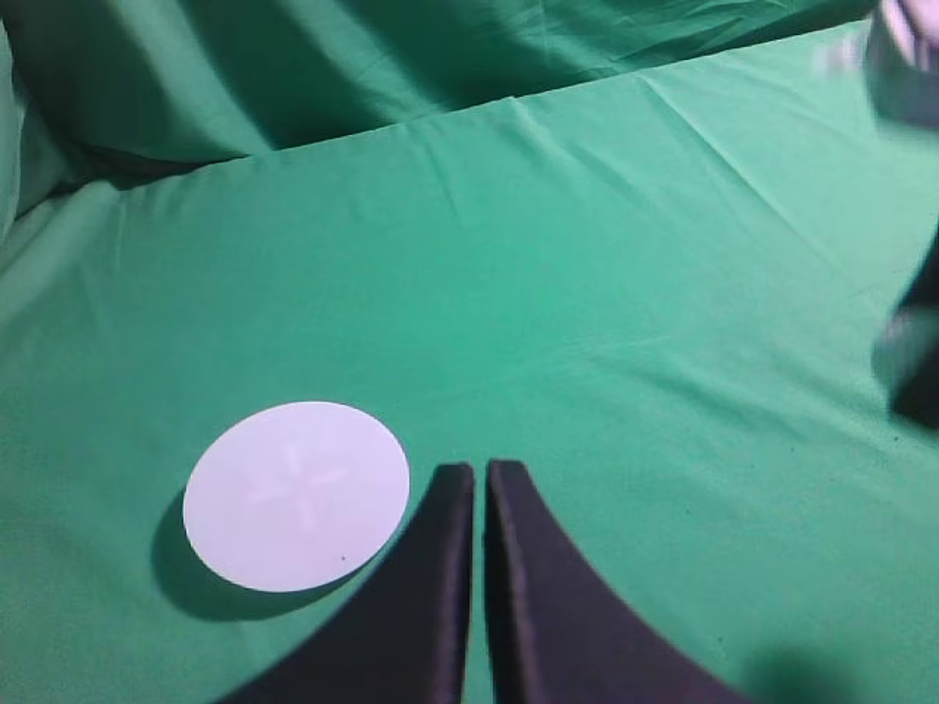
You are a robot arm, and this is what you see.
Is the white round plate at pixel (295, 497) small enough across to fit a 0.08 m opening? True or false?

false

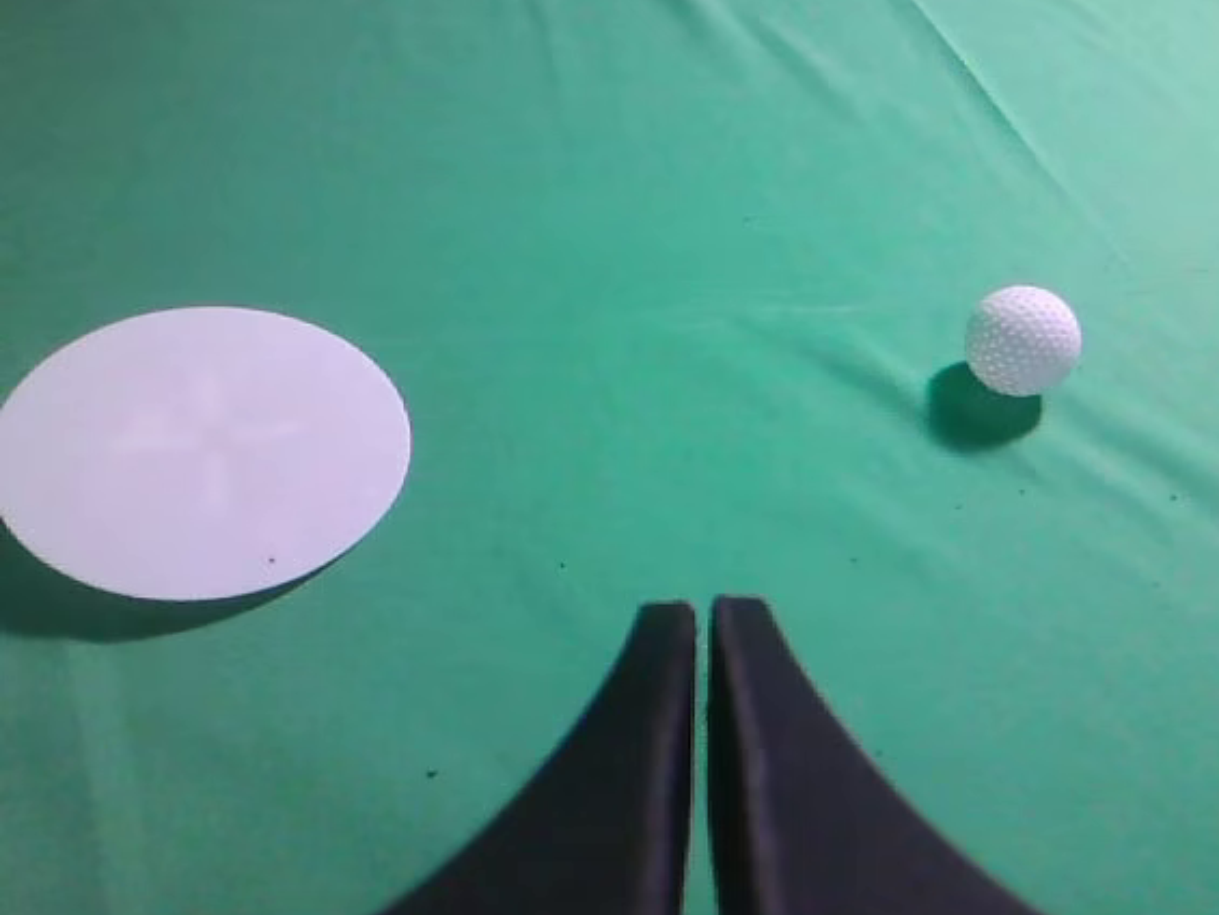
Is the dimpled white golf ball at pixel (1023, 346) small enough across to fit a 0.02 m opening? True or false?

false

